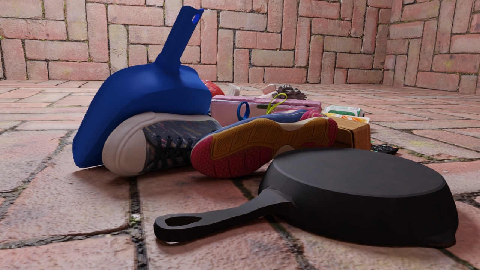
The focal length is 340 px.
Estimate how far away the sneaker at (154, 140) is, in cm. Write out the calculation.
Opposite edges: (101, 152), (221, 125)
Physical size across the view: about 18.5 cm
Apparent size = sqrt((221 - 101)^2 + (152 - 125)^2) = 123 px
Depth = focal length * physical size / apparent size = 340 * 18.5 / 123 = 51.1 cm
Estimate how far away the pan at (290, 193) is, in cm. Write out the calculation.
Opposite edges: (154, 220), (457, 227)
Physical size across the view: about 34.5 cm
Apparent size = sqrt((457 - 154)^2 + (227 - 220)^2) = 303 px
Depth = focal length * physical size / apparent size = 340 * 34.5 / 303 = 38.7 cm
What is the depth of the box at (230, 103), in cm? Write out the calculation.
Opposite edges: (210, 110), (321, 110)
Physical size across the view: about 22.9 cm
Apparent size = 321 - 210 = 111 px
Depth = focal length * physical size / apparent size = 340 * 22.9 / 111 = 70.1 cm
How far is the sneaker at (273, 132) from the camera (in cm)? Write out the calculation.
Opposite edges: (192, 166), (332, 118)
Physical size across the view: about 22.7 cm
Apparent size = sqrt((332 - 192)^2 + (166 - 118)^2) = 148 px
Depth = focal length * physical size / apparent size = 340 * 22.7 / 148 = 52.1 cm
